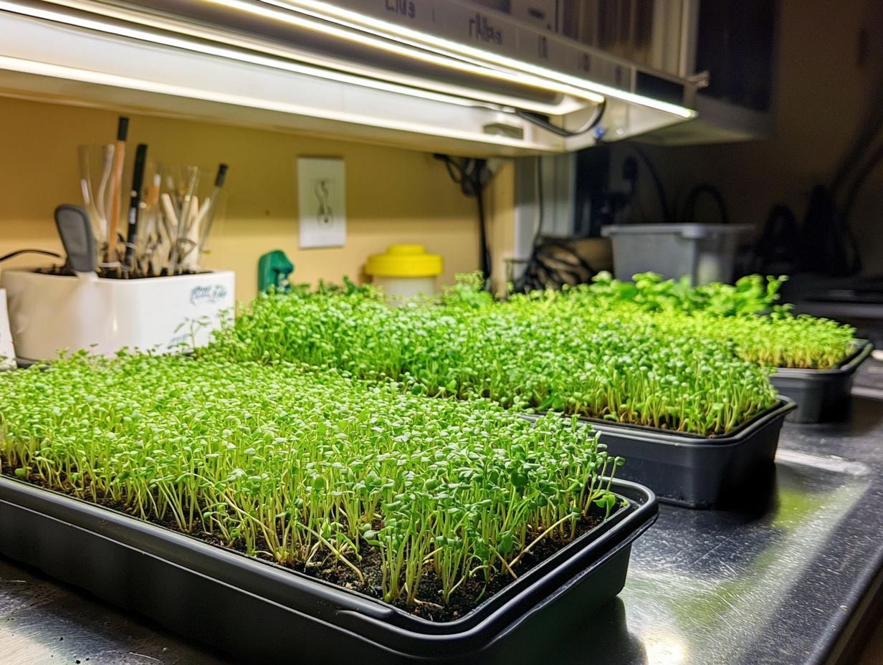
depth check: the black plastic tray located at [697, 458] beyond the gray plastic bin?
(A) Yes
(B) No
B
What depth would a depth sensor at the camera report for pixel [216, 81]?
(A) 2.48 metres
(B) 1.19 metres
(C) 0.57 metres
B
Is the distance from the camera to pixel [838, 144] greater than the distance to pixel [570, 18]?
(A) Yes
(B) No
A
Give the 3D distance separating the black plastic tray located at [697, 458] and the gray plastic bin located at [676, 249].
(A) 0.74 metres
(B) 0.30 metres
(C) 0.47 metres
A
